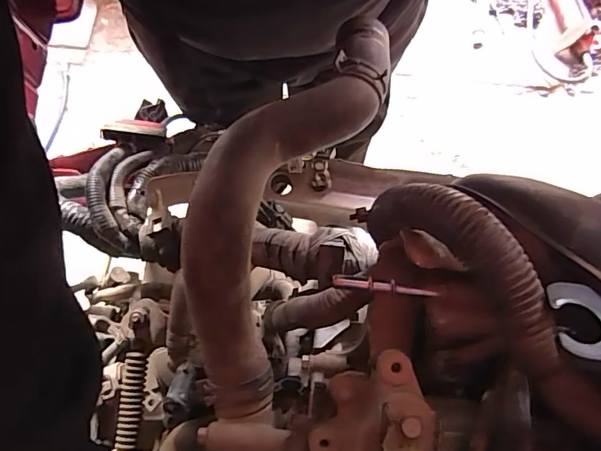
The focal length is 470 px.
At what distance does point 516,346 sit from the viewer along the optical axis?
0.199 metres

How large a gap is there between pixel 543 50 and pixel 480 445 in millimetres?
1581

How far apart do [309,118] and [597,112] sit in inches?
59.57

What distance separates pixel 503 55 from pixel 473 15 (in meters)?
0.161

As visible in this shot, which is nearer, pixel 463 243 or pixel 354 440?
pixel 463 243

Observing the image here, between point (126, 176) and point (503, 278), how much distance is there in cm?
41.5

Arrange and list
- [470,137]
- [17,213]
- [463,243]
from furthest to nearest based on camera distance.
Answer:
[470,137]
[17,213]
[463,243]

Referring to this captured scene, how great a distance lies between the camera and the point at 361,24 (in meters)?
0.353

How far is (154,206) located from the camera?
0.471m

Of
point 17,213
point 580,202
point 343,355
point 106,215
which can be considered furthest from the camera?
point 106,215

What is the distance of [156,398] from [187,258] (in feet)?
0.692

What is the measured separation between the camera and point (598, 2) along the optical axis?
4.918 feet

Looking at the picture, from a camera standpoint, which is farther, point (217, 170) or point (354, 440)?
point (217, 170)

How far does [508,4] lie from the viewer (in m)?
1.538

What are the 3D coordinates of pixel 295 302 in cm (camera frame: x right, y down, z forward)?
(-0.4, 5.7, 34.7)

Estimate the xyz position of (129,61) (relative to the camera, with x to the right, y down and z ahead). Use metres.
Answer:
(-0.554, -0.531, 1.533)

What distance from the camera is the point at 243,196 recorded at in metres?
0.289

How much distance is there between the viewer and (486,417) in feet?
0.694

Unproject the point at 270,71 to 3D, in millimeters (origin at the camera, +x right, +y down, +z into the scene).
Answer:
(-32, -169, 519)

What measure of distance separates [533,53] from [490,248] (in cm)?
154.1

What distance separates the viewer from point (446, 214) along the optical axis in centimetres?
21.3

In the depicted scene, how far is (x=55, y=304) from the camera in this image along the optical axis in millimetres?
265

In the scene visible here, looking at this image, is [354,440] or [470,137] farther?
[470,137]
